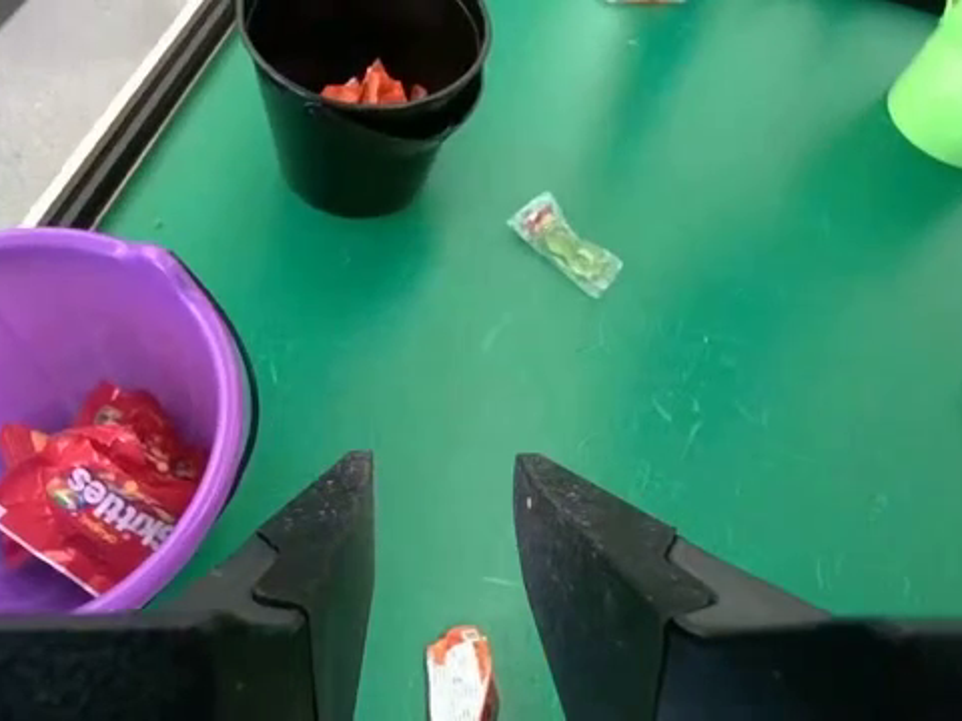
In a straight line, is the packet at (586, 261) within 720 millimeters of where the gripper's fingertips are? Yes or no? Yes
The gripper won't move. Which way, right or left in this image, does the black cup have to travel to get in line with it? Right
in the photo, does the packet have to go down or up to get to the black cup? Up
